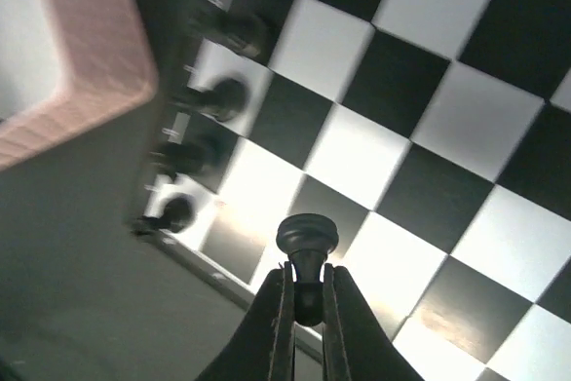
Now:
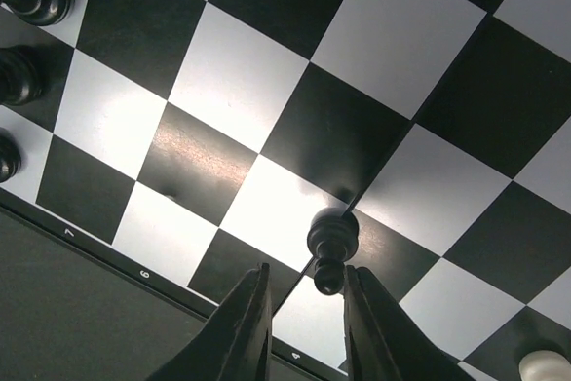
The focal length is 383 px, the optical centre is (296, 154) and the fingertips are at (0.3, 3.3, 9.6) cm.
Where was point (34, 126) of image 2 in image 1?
[206, 191]
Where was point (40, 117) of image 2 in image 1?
[211, 184]
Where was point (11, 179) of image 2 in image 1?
[183, 232]
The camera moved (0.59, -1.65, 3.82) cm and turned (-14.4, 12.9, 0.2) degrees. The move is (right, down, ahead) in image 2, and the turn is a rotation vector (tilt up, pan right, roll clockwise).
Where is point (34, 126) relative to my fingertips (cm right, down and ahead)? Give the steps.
In image 1: (206, 191)
Lens distortion: small
Corrected for the turn = (206, 191) rotated by (14.4, -12.9, -0.2) degrees = (107, 93)
Disparity in x = 107 - 34 = 73 px
Pixels from centre = 107 - 296 = -189 px
Depth = (focal length * move right - pixels from centre * move ahead) / disparity = (383 * 0.59 - (-189) * 3.82) / 73 = (225.97 - (-721.98)) / 73 = 947.95 / 73 = 13.0 cm
Right of the camera = (x - centre x) * depth / focal length = (34 - 296) * 13.0 / 383 = -8.9 cm
Down from the camera = (y - centre y) * depth / focal length = (126 - 154) * 13.0 / 383 = -1.0 cm
Offset = (right, down, depth) - fingertips = (-8.9, -1.0, 13.0) - (0.3, 3.3, 9.6) = (-9.2, -4.3, 3.4) cm
Between the fingers? no
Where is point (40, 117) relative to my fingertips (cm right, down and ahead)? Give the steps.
In image 1: (211, 184)
Lens distortion: small
Corrected for the turn = (211, 184) rotated by (14.4, -12.9, -0.2) degrees = (112, 86)
Disparity in x = 112 - 40 = 72 px
Pixels from centre = 112 - 296 = -184 px
Depth = (focal length * move right - pixels from centre * move ahead) / disparity = (383 * 0.59 - (-184) * 3.82) / 72 = (225.97 - (-702.88)) / 72 = 928.85 / 72 = 12.9 cm
Right of the camera = (x - centre x) * depth / focal length = (40 - 296) * 12.9 / 383 = -8.6 cm
Down from the camera = (y - centre y) * depth / focal length = (117 - 154) * 12.9 / 383 = -1.2 cm
Offset = (right, down, depth) - fingertips = (-8.6, -1.2, 12.9) - (0.3, 3.3, 9.6) = (-8.9, -4.5, 3.3) cm
Between the fingers? no
